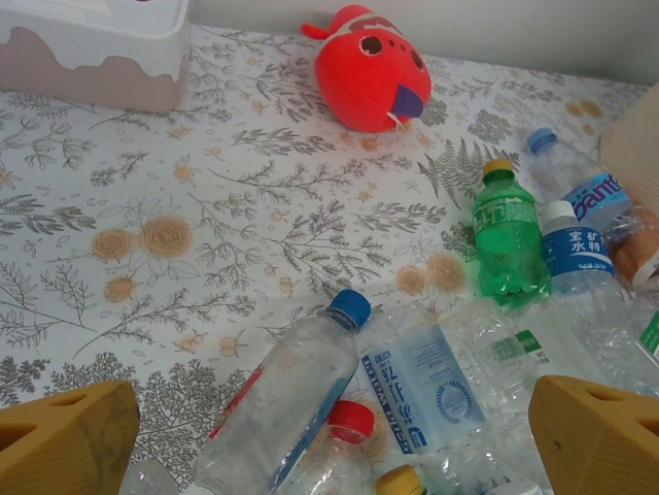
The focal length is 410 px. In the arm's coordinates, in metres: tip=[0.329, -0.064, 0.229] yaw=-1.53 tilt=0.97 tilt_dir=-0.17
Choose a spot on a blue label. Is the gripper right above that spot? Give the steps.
Blue label: at (573, 248)
Spot straight below the gripper: (253, 442)
Offset right in the image: about 0.289 m
Offset up in the image: about 0.167 m
Image right, in the arm's axes = (cos(yaw), sin(yaw)) = (cos(-1.53), sin(-1.53)) = (0.041, -0.999)
Image up, in the arm's axes = (-sin(yaw), cos(yaw)) = (0.999, 0.041)
Move = offset right * image right + offset up * image up = 0.289 * (0.041, -0.999) + 0.167 * (0.999, 0.041) = (0.179, -0.282) m
Goal = tip + move = (0.329, -0.064) + (0.179, -0.282) = (0.508, -0.346) m
Length of the move = sqrt(0.179^2 + (-0.282)^2) = 0.334 m
Lined up (within 0.02 m)? 0.334 >= 0.02, so no
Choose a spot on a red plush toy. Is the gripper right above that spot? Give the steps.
Red plush toy: at (372, 74)
Spot straight below the gripper: (253, 442)
Offset right in the image: about 0.083 m
Offset up in the image: about 0.306 m
Image right, in the arm's axes = (cos(yaw), sin(yaw)) = (cos(-1.53), sin(-1.53)) = (0.041, -0.999)
Image up, in the arm's axes = (-sin(yaw), cos(yaw)) = (0.999, 0.041)
Move = offset right * image right + offset up * image up = 0.083 * (0.041, -0.999) + 0.306 * (0.999, 0.041) = (0.309, -0.070) m
Goal = tip + move = (0.329, -0.064) + (0.309, -0.070) = (0.638, -0.134) m
Length of the move = sqrt(0.309^2 + (-0.070)^2) = 0.317 m
Lined up (within 0.02 m)? 0.317 >= 0.02, so no
